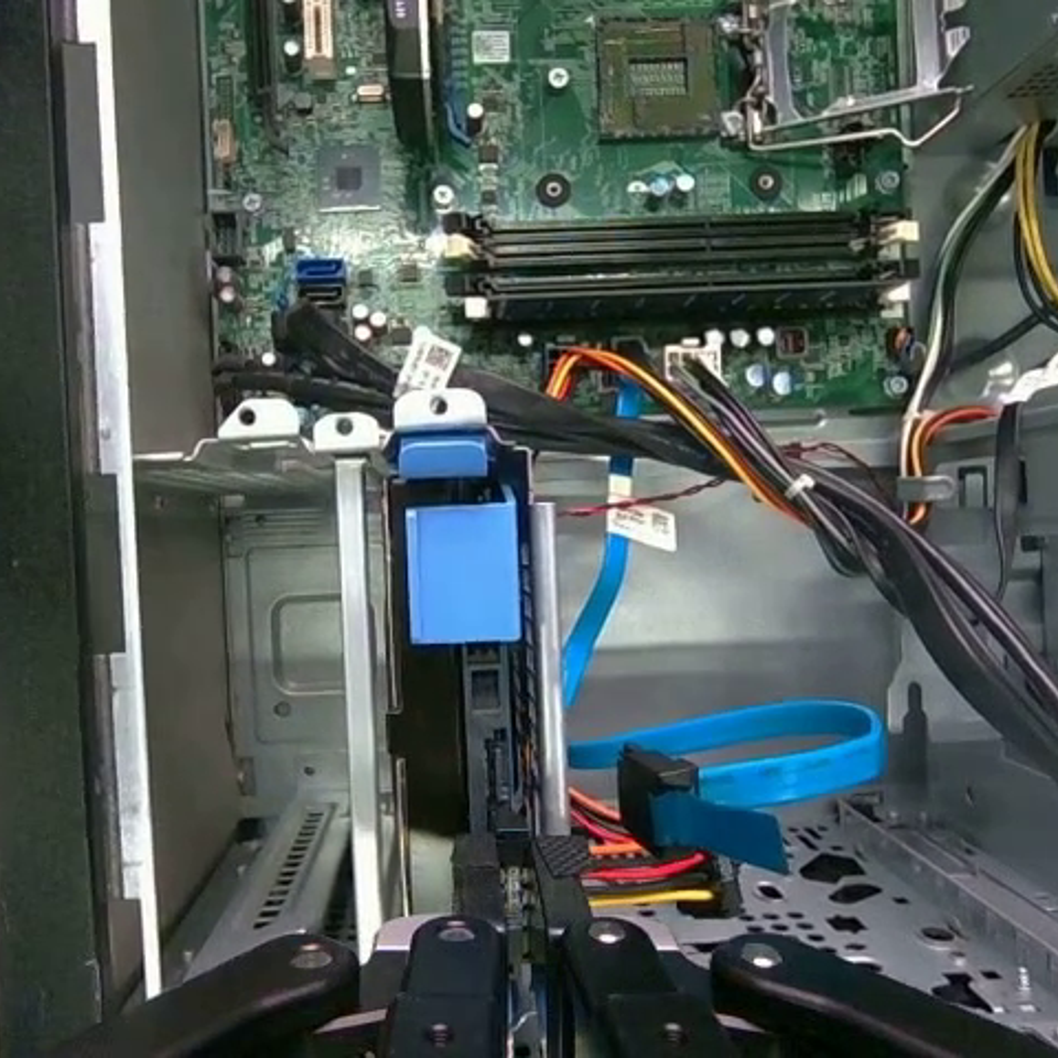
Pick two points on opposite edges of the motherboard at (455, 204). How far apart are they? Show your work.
Physical span ≈ 24.4 cm
Edge pixels: (210, 204), (904, 204)
Span in pixels = 904 - 210 = 694 px
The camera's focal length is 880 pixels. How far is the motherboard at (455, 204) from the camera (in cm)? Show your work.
Distance = focal length · physical span / span in pixels = 880 · 24.4 / 694 = 30.9 cm
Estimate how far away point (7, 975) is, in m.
0.15
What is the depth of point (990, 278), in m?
0.32
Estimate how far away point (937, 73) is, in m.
0.28
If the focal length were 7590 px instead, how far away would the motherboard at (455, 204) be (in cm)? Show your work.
Distance = focal length · physical span / span in pixels = 7590 · 24.4 / 694 = 266.9 cm
